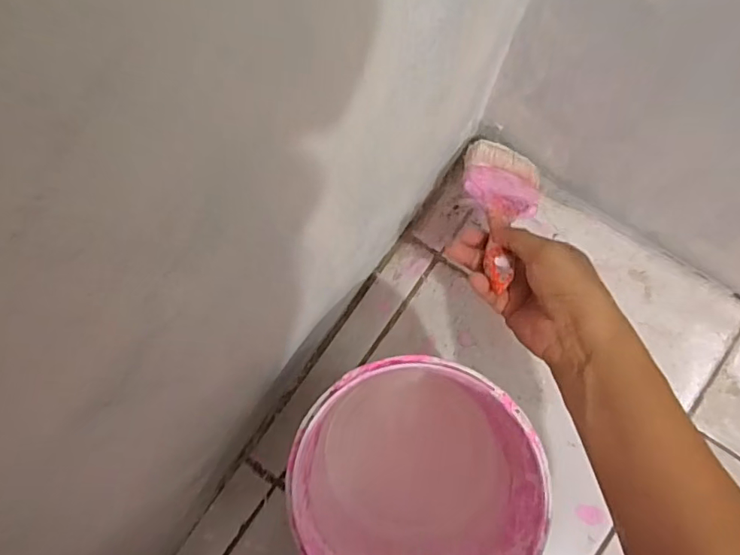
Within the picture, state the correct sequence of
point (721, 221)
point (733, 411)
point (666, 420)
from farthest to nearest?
point (733, 411), point (721, 221), point (666, 420)

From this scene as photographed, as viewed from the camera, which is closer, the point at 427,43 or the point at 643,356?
the point at 427,43

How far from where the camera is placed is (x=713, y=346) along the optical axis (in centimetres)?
54.6

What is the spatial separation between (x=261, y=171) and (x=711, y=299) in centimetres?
55.8

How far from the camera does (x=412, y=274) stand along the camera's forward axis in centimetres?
57.9

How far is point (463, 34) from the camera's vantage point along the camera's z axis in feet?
1.00

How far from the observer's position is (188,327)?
206 millimetres

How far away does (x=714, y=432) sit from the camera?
1.766 feet

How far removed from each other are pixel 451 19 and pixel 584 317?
21.6 centimetres

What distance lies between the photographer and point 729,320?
55.4 centimetres

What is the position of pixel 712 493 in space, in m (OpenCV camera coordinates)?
(0.200, 0.127, 0.308)

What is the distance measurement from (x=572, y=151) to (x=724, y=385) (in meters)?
0.29

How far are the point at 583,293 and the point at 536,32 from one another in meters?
0.20

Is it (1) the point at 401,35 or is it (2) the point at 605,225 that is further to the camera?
(2) the point at 605,225

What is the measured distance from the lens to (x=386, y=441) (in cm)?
55.8

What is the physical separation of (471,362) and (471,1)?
1.224 ft

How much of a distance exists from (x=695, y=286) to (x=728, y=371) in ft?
0.30

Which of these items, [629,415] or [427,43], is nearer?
[427,43]

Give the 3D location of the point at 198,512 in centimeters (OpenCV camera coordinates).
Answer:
(-18.6, 25.5, 54.0)

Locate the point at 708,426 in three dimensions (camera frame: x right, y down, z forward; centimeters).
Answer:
(34.4, 15.3, 54.1)

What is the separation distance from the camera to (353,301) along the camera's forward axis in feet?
1.91

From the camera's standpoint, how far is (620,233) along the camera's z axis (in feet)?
1.91

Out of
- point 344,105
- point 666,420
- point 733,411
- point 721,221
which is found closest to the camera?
point 344,105
